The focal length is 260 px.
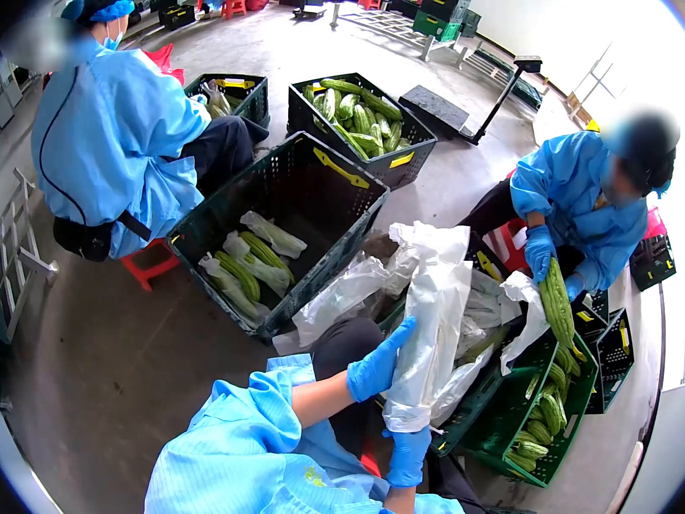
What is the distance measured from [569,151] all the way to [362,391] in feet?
2.748

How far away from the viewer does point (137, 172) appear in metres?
0.466

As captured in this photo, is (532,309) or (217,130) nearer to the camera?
(532,309)

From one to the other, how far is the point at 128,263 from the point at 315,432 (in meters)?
0.898

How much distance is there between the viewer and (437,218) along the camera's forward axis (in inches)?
46.07

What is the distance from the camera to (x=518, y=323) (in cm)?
82.2

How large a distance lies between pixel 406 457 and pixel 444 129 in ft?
5.448

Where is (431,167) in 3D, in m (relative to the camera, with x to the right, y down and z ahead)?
(0.475, -0.481, 1.311)

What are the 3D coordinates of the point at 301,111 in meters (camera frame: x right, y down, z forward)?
(-0.182, -0.644, 1.034)

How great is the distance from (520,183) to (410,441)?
2.447ft

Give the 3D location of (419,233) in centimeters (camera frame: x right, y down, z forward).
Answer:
(13.0, -3.9, 43.1)

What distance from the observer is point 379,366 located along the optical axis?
0.384 metres

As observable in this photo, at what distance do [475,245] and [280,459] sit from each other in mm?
879

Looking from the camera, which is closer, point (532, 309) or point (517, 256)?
point (532, 309)

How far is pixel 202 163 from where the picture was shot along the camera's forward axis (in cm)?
64.8

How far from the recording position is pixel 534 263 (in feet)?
1.833

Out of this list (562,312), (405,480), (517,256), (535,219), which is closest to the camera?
(405,480)

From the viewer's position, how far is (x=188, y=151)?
59.1cm

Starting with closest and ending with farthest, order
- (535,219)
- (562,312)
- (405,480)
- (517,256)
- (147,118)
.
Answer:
(405,480)
(147,118)
(562,312)
(535,219)
(517,256)

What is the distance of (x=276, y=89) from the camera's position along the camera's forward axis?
1.531 meters

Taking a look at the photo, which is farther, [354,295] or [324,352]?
[354,295]

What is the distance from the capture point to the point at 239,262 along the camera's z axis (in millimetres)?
861

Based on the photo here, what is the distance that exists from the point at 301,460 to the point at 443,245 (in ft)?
1.293
